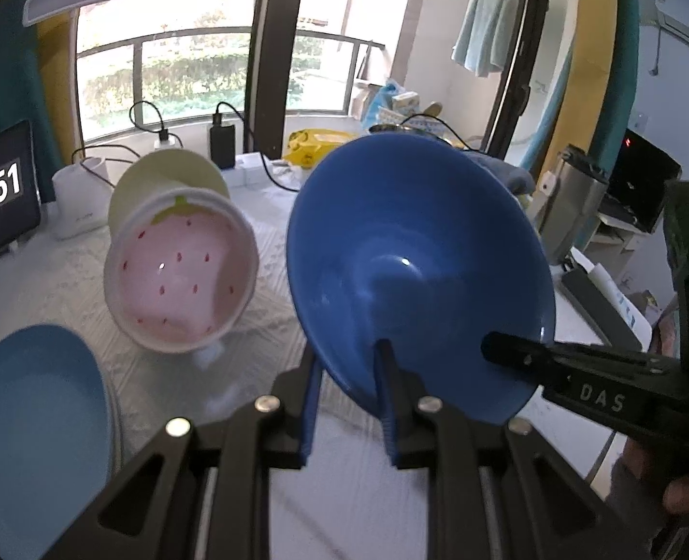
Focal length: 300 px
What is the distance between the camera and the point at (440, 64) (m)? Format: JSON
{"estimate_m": 1.88}
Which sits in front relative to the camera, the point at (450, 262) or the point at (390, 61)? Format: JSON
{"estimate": "point at (450, 262)"}
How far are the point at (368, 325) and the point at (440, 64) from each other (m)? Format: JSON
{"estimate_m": 2.61}
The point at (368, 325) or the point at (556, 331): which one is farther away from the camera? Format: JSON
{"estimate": "point at (556, 331)"}
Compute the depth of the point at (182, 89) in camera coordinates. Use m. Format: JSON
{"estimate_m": 1.37}
